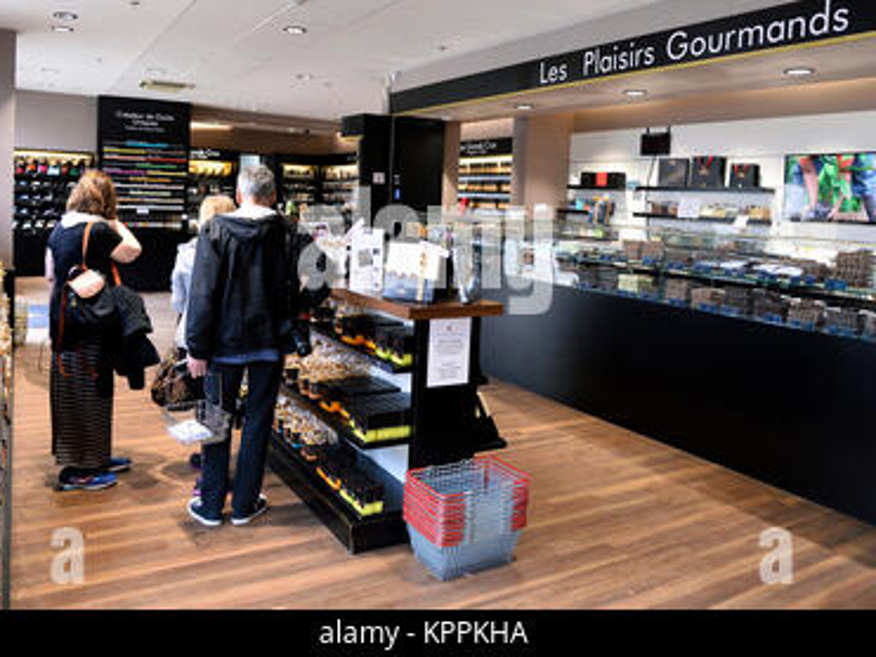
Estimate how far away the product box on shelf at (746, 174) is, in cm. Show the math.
Edges: (728, 176), (760, 176)
True size ≈ 31.7 cm
Size in the image = 760 - 728 = 32 px
Focal length ≈ 730 px
Depth = focal length × true size / size in the image = 730 × 31.7 / 32 = 723.2 cm
